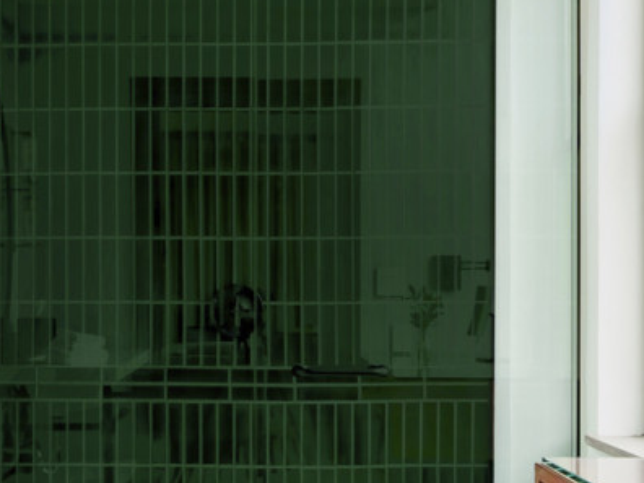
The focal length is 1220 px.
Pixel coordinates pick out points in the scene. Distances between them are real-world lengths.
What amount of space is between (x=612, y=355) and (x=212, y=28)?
130 centimetres

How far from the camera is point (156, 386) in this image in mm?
2793

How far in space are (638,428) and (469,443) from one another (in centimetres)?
53

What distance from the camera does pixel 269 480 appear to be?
2.84 metres

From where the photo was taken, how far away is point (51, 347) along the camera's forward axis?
9.00 ft

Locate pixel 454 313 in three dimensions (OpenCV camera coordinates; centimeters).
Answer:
(29, 16, 285)

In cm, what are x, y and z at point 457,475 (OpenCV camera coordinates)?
(30, 54, 291)

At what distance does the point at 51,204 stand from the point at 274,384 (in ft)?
2.16

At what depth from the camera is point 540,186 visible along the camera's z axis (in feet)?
9.24

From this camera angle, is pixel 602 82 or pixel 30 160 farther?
pixel 602 82

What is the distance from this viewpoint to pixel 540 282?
283 centimetres

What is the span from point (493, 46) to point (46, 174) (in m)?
1.05

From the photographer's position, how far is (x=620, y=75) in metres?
3.21

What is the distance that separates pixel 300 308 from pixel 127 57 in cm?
69

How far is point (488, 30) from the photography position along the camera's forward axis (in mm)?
2850

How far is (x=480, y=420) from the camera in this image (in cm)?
289

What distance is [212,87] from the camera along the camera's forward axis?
2.78 m

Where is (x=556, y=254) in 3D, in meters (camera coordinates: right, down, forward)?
(0.51, 0.03, 2.83)

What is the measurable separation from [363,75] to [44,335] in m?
0.94
